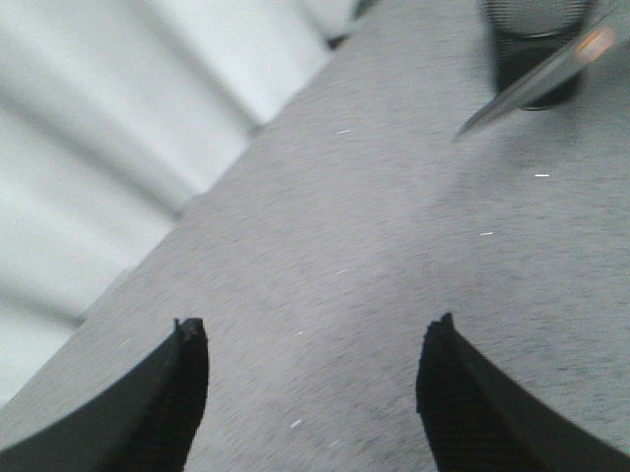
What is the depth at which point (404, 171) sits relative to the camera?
48.6 centimetres

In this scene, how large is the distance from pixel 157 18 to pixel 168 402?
431 mm

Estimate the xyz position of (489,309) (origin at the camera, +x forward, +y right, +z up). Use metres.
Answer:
(0.395, 0.141, -0.075)

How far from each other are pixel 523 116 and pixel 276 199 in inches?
10.23

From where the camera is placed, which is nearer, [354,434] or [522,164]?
[354,434]

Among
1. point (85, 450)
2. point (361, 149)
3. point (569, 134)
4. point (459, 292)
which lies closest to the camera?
point (85, 450)

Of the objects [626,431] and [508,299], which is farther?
[508,299]

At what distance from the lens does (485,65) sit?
1.695 ft

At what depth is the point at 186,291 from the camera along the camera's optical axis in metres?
0.50

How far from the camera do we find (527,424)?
0.240 feet

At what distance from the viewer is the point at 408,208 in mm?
464

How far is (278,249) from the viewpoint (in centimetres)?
48.9

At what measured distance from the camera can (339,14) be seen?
619 mm

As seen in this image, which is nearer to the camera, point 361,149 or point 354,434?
point 354,434

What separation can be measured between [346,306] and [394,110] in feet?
0.73

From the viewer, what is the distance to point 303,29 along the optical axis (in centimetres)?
54.6

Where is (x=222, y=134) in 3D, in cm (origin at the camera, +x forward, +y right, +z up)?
(53.8, -10.3, 9.1)

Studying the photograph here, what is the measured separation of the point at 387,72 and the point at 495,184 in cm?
19.5

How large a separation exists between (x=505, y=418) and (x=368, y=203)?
41.0 centimetres

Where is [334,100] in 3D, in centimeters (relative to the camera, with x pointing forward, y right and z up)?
(56.3, 2.1, 13.4)

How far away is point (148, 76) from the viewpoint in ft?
1.44

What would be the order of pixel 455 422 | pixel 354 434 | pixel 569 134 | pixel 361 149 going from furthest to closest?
pixel 361 149 > pixel 569 134 > pixel 354 434 > pixel 455 422

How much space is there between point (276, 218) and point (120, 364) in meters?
0.21
